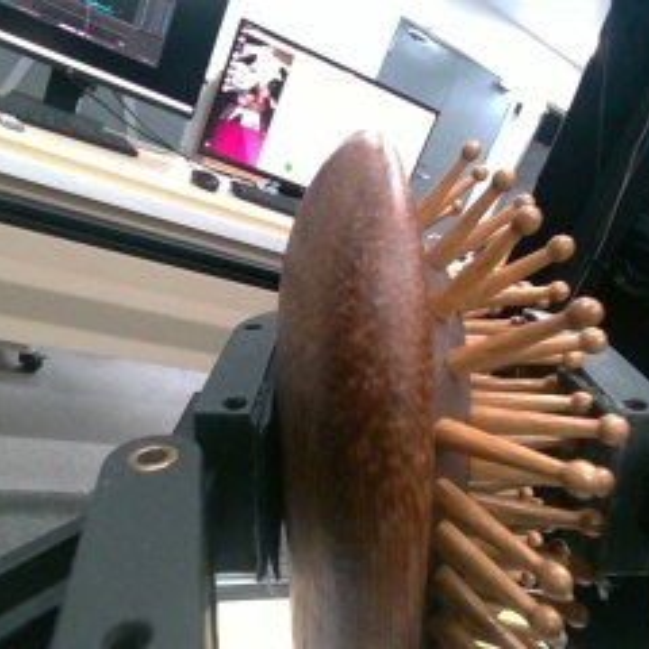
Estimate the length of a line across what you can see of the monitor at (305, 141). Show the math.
True span ≈ 37.1 cm
Edges: (282, 190), (341, 65)
Apparent span = √((341 - 282)² + (190 - 65)²) = 138 px
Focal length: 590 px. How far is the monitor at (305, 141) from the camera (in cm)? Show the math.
Depth = focal length · true span / apparent span = 590 · 37.1 / 138 = 158.6 cm
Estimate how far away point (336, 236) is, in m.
0.075
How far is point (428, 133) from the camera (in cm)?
174.3
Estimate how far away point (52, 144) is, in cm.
118.0
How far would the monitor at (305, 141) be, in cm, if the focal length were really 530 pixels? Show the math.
Depth = focal length · true span / apparent span = 530 · 37.1 / 138 = 142.5 cm
